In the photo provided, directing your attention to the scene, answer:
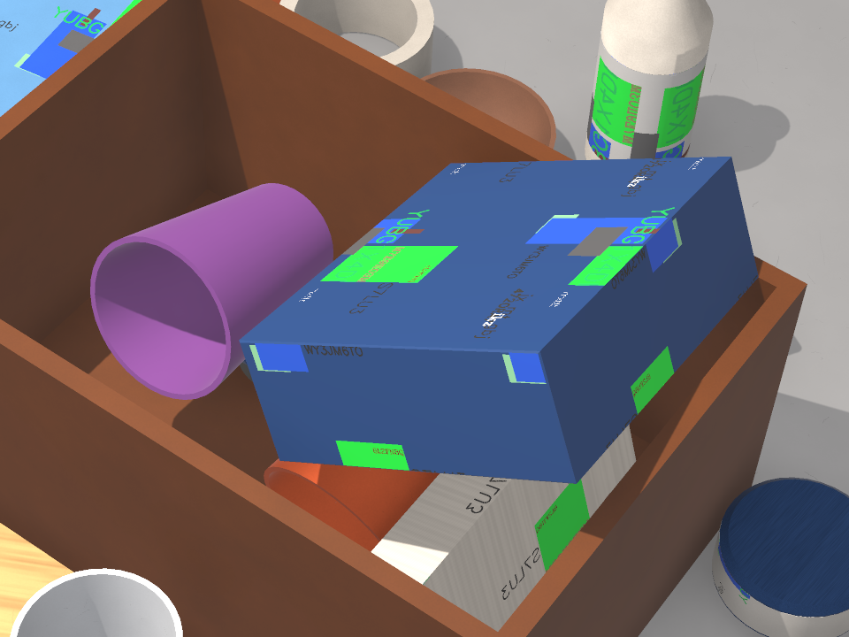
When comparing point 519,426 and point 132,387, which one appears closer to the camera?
point 519,426

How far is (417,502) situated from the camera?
3.400 feet

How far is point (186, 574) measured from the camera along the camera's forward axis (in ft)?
3.37

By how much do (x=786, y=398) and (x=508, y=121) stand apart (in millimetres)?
250

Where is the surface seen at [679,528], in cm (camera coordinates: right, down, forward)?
(12.6, 10.3, 105.6)

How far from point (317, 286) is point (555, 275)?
12.4 cm

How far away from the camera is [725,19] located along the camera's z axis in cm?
140.0

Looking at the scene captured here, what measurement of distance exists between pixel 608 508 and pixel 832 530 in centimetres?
20.9

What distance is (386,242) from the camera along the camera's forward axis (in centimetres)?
102.5

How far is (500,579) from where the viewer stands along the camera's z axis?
1052 mm

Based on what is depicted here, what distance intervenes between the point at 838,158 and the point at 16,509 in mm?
551

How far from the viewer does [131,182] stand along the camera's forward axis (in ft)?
3.94

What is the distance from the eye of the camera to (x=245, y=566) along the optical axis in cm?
98.2

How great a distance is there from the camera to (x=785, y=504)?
1.11m

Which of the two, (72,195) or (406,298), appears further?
(72,195)

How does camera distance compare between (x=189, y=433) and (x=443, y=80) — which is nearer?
(x=189, y=433)

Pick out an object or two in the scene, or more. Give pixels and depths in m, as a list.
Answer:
- cup (176, 306): 1.121 m

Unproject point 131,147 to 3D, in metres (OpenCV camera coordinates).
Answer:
(-0.161, -0.094, 1.181)
